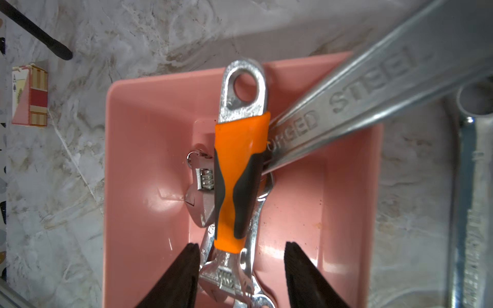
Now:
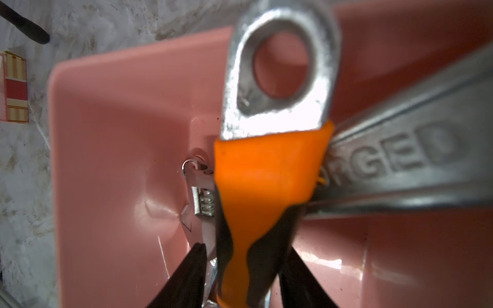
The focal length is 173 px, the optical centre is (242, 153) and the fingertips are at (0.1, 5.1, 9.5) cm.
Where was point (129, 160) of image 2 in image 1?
[152, 150]
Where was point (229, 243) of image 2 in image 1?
[223, 186]
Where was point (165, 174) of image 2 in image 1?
[175, 164]
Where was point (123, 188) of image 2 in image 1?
[147, 171]
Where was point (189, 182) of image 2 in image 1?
[194, 165]
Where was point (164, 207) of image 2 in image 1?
[173, 190]
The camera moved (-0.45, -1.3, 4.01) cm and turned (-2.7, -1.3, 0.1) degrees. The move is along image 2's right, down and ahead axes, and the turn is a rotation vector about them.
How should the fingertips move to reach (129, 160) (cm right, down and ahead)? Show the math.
Match in image 1: (152, 150)
Lens distortion: small
Without the rotation = (152, 150) rotated by (2.7, 1.3, -0.1) degrees = (157, 142)
Parallax in x = 157 - 129 = 28 px
Pixels from centre = 157 - 242 = -85 px
Depth = (focal length · move right - pixels from centre · move ahead) / parallax = (173 · (-0.45) - (-85) · 4.01) / 28 = (-77.85 - (-340.85)) / 28 = 263 / 28 = 9.4 cm
Right of the camera = (x - centre x) · depth / focal length = (129 - 242) · 9.4 / 173 = -6.1 cm
Down from the camera = (y - centre y) · depth / focal length = (160 - 153) · 9.4 / 173 = 0.4 cm
Offset = (right, down, depth) - fingertips = (-6.1, 0.4, 9.4) - (0.1, 5.1, 9.5) = (-6.2, -4.7, -0.1) cm
Between the fingers? no
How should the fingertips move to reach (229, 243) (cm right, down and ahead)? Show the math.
Match in image 1: (223, 186)
Lens distortion: small
Without the rotation = (223, 186) rotated by (2.7, 1.3, -0.1) degrees = (227, 178)
Parallax in y = 178 - 243 = -65 px
Pixels from centre = 178 - 153 = 25 px
Depth = (focal length · move down - pixels from centre · move ahead) / parallax = (173 · (-1.3) - 25 · 4.01) / (-65) = (-224.9 - 100.25) / (-65) = -325.15 / (-65) = 5.0 cm
Right of the camera ≈ -0.4 cm
Down from the camera ≈ 2.4 cm
Offset = (right, down, depth) - fingertips = (-0.4, 2.4, 5.0) - (0.1, 5.1, 9.5) = (-0.5, -2.7, -4.5) cm
Between the fingers? no
